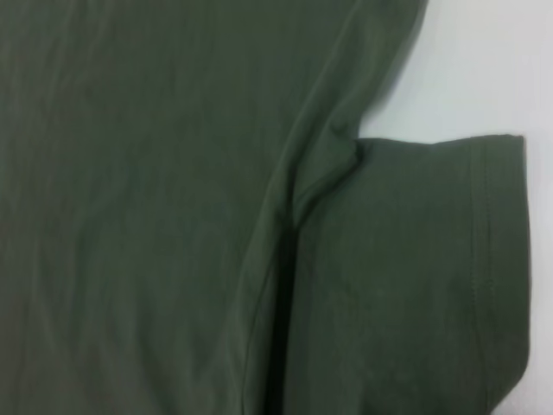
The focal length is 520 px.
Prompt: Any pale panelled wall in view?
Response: No

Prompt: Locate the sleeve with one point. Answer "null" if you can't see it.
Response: 415,277

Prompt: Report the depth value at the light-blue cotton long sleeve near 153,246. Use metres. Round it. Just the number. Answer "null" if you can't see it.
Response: null

